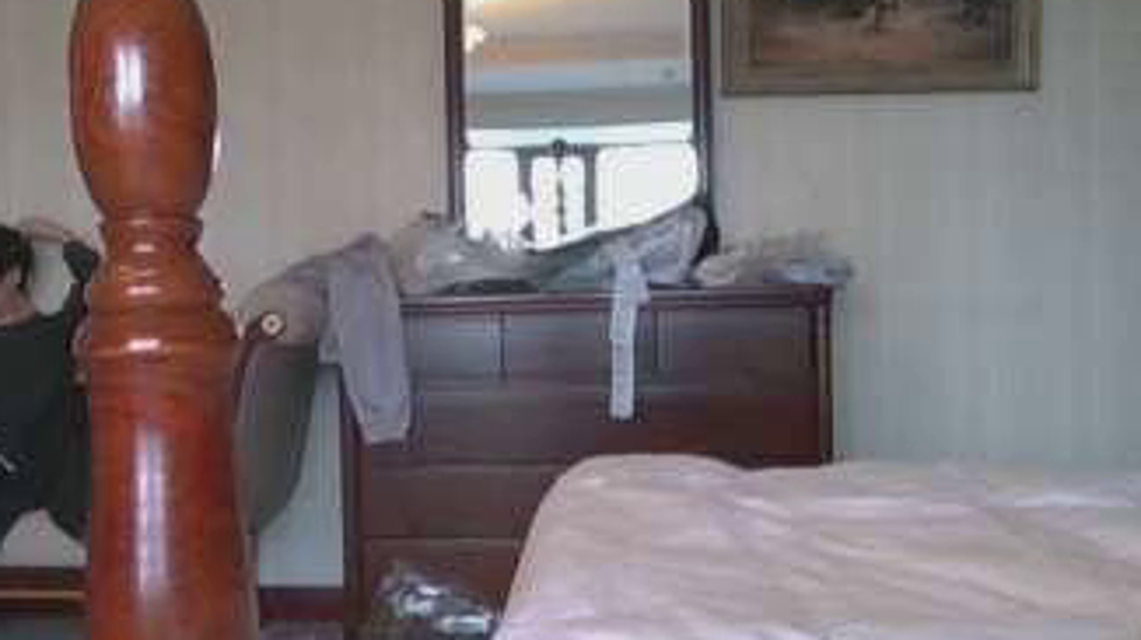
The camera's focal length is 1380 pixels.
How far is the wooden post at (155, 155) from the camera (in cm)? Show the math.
True size ≈ 7.0 cm
Edge pixels: (79, 160), (212, 152)
Size in pixels = sqrt((212 - 79)^2 + (160 - 152)^2) = 133 px
Depth = focal length * true size / size in pixels = 1380 * 7.0 / 133 = 72.6 cm
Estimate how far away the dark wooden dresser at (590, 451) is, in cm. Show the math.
True size ≈ 114.1 cm
Edge pixels: (345, 461), (831, 442)
Size in pixels = sqrt((831 - 345)^2 + (461 - 442)^2) = 486 px
Depth = focal length * true size / size in pixels = 1380 * 114.1 / 486 = 324.0 cm
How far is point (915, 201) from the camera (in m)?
3.61
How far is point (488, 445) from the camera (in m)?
3.28
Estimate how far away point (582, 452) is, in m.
3.25
